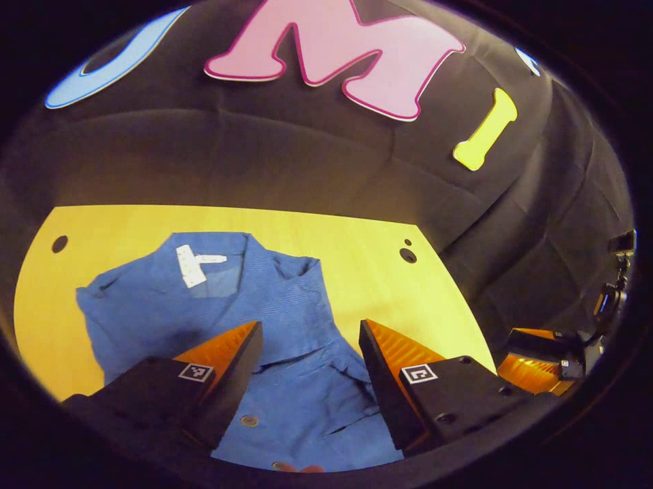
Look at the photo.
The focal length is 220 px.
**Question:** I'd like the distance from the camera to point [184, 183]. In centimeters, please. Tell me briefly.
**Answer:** The estimated depth of point [184, 183] from the camera is 34.4 centimeters.

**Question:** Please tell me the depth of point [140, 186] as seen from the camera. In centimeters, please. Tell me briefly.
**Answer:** The range from the camera to point [140, 186] is 31.4 centimeters.

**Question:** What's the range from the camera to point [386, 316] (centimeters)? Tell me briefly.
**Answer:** In camera coordinates, point [386, 316] has a depth of 39.5 centimeters.

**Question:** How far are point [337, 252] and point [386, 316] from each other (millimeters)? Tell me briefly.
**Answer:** Measured in 3D, the distance from point [337, 252] to point [386, 316] is 187 millimeters.

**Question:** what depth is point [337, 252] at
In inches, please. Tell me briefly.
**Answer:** The range from the camera to point [337, 252] is 18.6 inches.

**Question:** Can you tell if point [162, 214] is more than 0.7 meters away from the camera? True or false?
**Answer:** False

